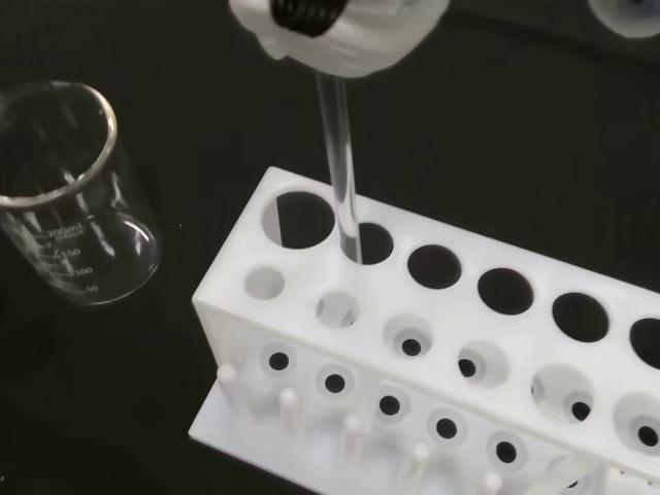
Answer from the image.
How far off is the spot at pixel 559,84 from the spot at pixel 160,284 (millimeters)? Just the number.

293

Tell me the distance from the viewpoint to the spot at pixel 559,84. (in millimeters) Just the number.

431

What's the distance from my viewpoint to the spot at pixel 574,292 (millimeters)? Just the number.

246

